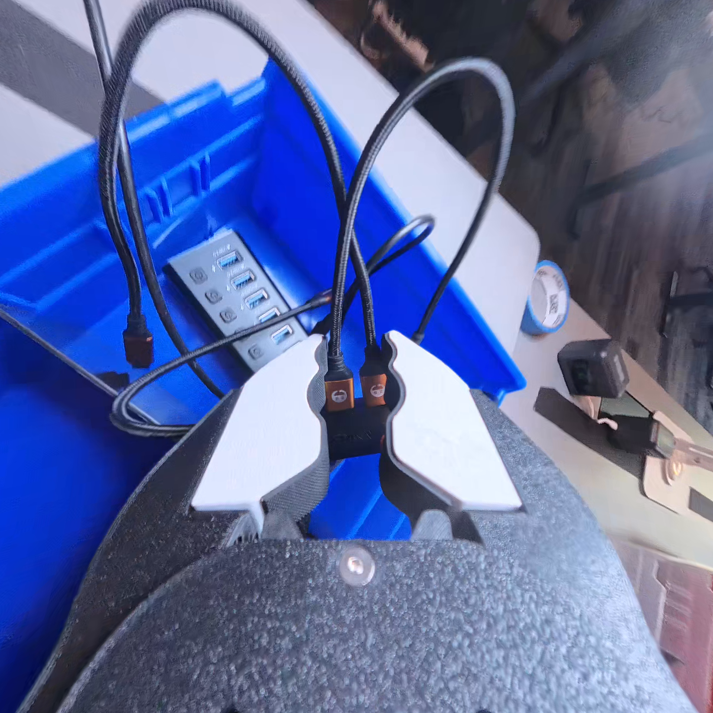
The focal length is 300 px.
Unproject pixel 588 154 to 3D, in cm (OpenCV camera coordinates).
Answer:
(142.6, -123.9, 183.7)

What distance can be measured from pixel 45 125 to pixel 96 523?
22.3cm

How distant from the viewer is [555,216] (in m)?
1.676

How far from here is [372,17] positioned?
1.141 m

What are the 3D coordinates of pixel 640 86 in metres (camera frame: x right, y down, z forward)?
(1.194, -1.135, 1.258)

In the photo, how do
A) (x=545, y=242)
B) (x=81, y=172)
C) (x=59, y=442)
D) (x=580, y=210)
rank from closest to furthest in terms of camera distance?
(x=81, y=172) < (x=59, y=442) < (x=545, y=242) < (x=580, y=210)

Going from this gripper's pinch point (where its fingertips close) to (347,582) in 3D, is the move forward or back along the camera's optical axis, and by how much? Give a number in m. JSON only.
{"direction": "back", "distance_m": 0.096}

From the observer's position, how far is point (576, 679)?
3.9cm

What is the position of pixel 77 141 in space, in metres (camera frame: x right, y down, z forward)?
(-0.160, -0.123, 0.172)

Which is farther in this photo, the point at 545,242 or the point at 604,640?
the point at 545,242

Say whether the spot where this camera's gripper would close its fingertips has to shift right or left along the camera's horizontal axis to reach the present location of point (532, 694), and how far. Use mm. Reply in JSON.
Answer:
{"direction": "right", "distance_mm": 23}

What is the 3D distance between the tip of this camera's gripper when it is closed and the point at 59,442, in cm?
17.1

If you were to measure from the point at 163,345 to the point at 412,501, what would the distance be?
17.9cm

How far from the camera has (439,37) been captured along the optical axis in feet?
3.884

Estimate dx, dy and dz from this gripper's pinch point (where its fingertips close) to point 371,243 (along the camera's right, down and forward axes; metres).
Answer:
(0.009, -0.057, 0.030)

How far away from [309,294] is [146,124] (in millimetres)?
135

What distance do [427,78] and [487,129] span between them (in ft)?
1.119

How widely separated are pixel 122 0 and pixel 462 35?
1.613m

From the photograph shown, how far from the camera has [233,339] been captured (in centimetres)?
15.2

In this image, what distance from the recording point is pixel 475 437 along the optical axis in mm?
78

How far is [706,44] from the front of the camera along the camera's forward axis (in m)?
0.986

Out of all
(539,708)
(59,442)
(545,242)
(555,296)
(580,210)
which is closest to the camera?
(539,708)

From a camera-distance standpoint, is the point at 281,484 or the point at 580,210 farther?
the point at 580,210

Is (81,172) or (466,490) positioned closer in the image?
(466,490)

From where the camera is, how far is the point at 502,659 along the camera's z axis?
4.0 cm

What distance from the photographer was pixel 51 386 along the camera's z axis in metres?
0.162

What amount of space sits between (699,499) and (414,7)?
70.67 inches
